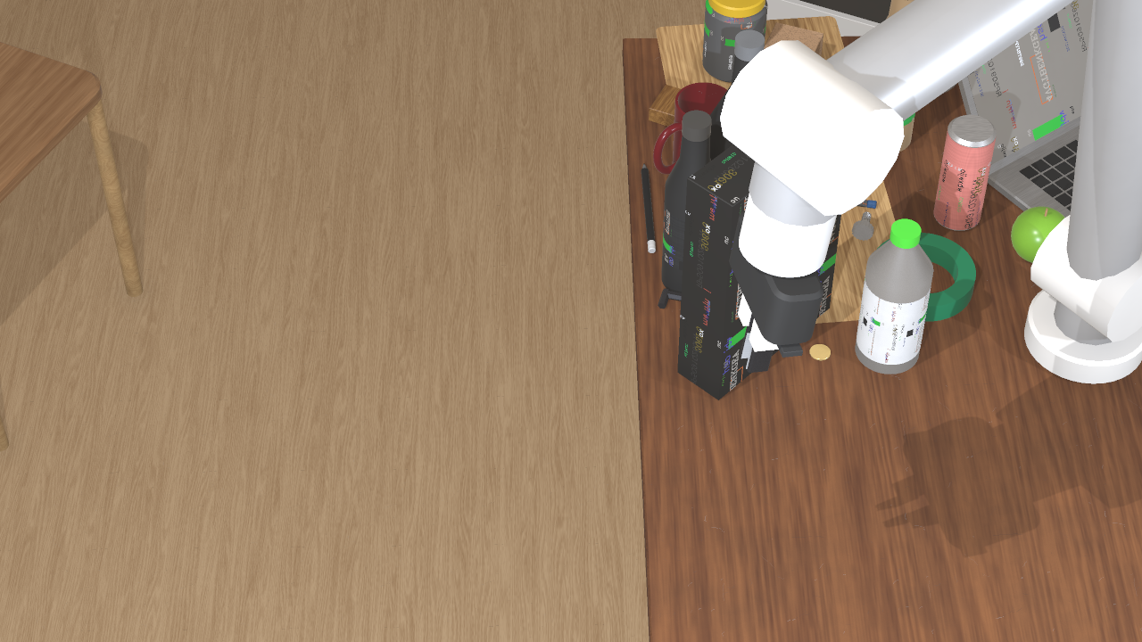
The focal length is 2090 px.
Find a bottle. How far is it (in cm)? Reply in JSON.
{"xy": [894, 301], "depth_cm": 213.5}
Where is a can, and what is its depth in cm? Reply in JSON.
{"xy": [964, 172], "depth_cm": 229.4}
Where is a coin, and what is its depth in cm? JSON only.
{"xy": [820, 352], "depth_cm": 223.2}
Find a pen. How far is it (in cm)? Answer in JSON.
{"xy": [648, 209], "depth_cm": 237.5}
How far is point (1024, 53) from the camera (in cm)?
241.0
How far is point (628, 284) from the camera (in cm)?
356.9
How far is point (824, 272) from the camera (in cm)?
222.1
